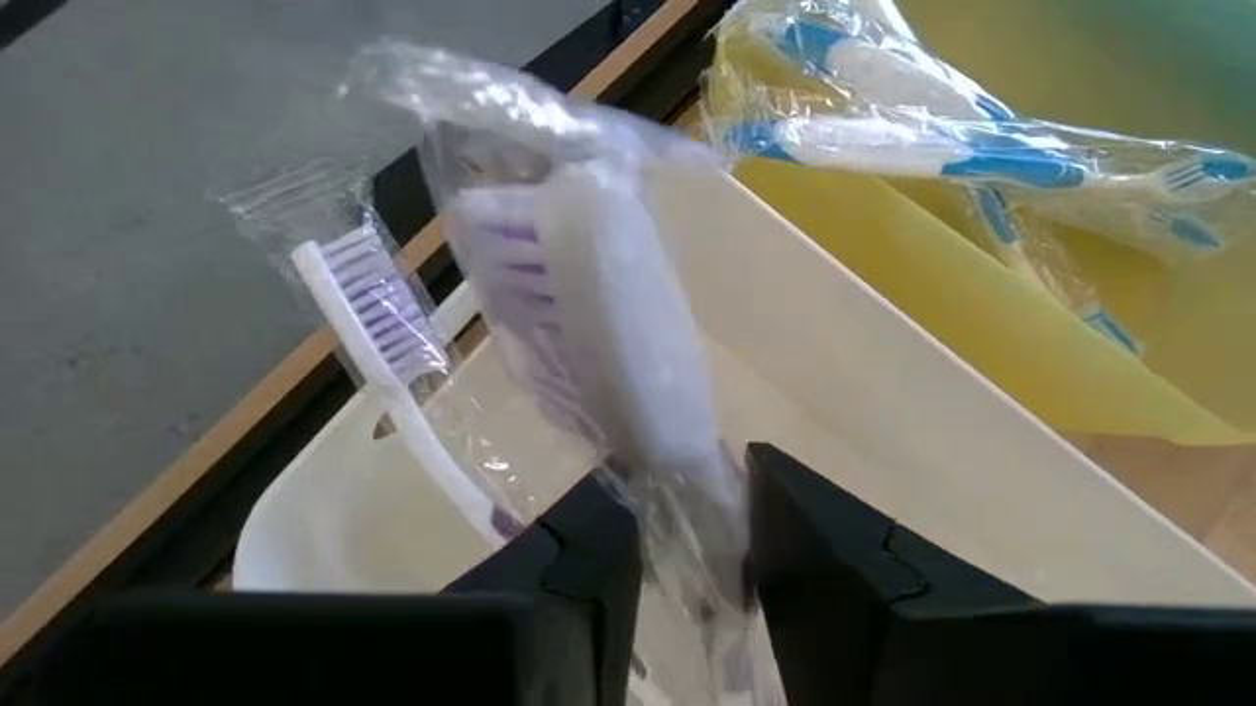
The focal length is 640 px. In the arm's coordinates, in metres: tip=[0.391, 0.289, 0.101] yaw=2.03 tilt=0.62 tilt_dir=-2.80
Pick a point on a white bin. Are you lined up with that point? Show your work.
White bin: pixel (844, 389)
Spot straight below the gripper: (644, 500)
Error right in the image ~ 0.056 m
Error up in the image ~ 0.029 m
Image right, in the arm's axes = (cos(yaw), sin(yaw)) = (cos(2.03), sin(2.03)) = (-0.443, 0.896)
Image up, in the arm's axes = (-sin(yaw), cos(yaw)) = (-0.896, -0.443)
Move = error right * image right + error up * image up = 0.056 * (-0.443, 0.896) + 0.029 * (-0.896, -0.443) = (-0.051, 0.037) m
Target = tip + move = (0.391, 0.289) + (-0.051, 0.037) = (0.340, 0.326) m
Distance to move = sqrt((-0.051)**2 + 0.037**2) = 0.063 m
Lined up (within 0.02 m)? 0.063 >= 0.02, so no
